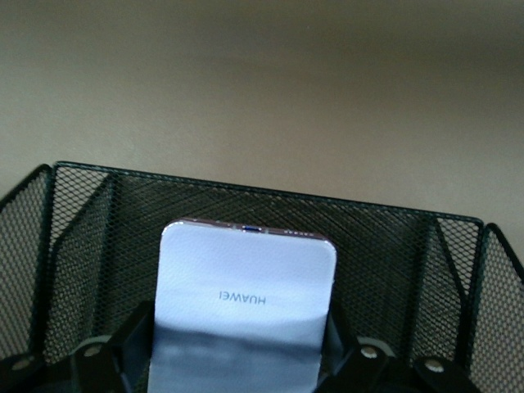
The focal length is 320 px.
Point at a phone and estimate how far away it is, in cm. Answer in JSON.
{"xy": [242, 298], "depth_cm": 12.8}
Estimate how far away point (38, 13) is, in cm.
23.9
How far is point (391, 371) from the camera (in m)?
0.10
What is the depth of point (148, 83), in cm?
23.9
